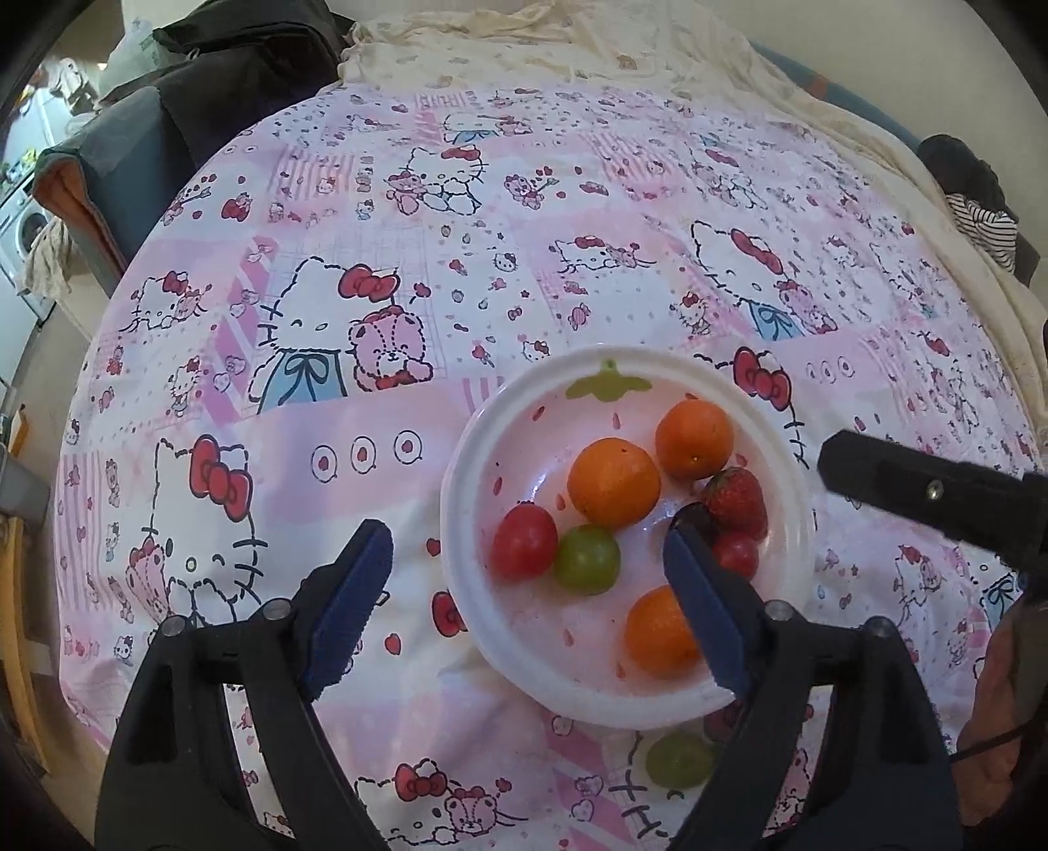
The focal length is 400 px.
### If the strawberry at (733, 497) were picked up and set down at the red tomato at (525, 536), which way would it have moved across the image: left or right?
left

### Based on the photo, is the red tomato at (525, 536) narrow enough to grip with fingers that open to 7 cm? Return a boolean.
true

